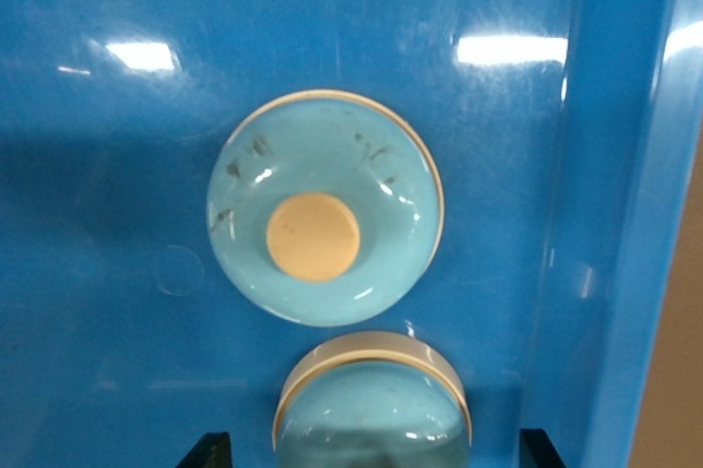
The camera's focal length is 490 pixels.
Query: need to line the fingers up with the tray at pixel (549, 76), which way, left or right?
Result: Right, no doubt.
